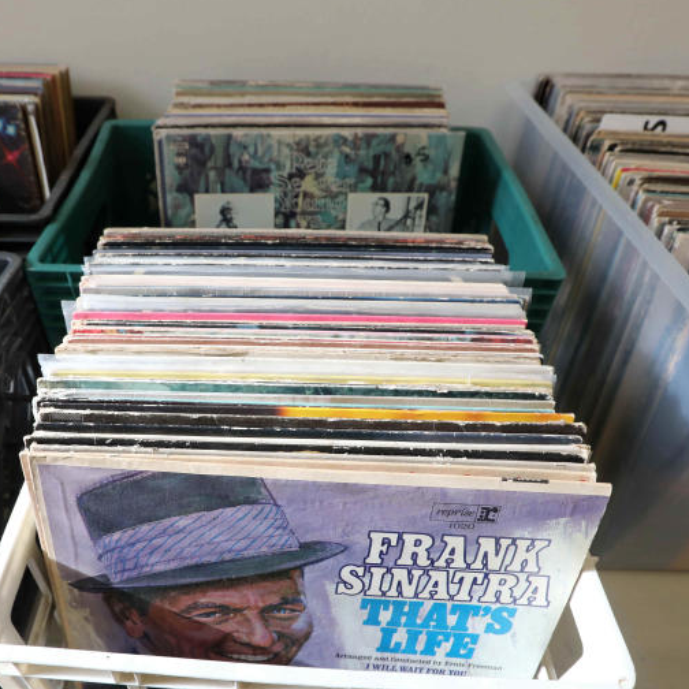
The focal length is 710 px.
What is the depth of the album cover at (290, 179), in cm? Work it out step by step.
Opposite edges: (155, 177), (459, 177)
Actual span ~ 31.9 cm
Span in the image = 459 - 155 = 304 px
Depth = focal length * actual span / span in the image = 710 * 31.9 / 304 = 74.5 cm
